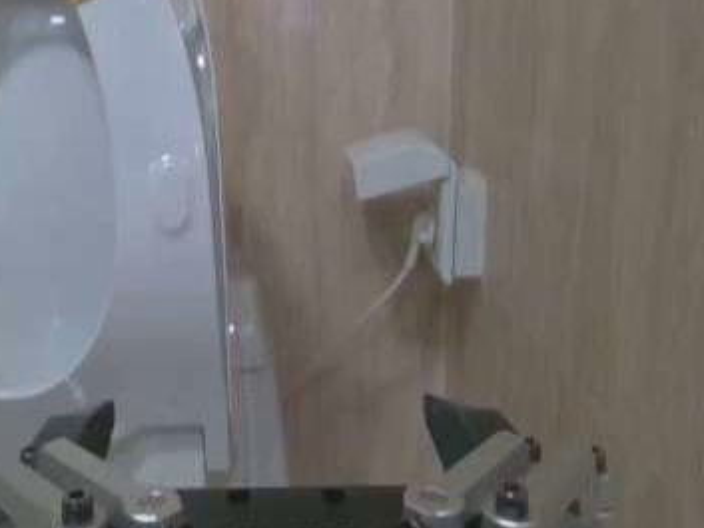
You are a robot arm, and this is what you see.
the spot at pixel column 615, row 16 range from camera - 0.52 metres
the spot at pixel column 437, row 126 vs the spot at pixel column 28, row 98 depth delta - 0.38 metres
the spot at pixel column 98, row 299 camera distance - 0.59 metres
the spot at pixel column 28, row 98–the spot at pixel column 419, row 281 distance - 0.60 metres
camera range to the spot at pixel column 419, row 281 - 1.00 metres
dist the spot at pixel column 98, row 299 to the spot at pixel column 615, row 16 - 0.48 metres
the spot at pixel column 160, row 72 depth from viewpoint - 0.52 metres
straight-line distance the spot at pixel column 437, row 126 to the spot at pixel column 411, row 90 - 0.06 metres
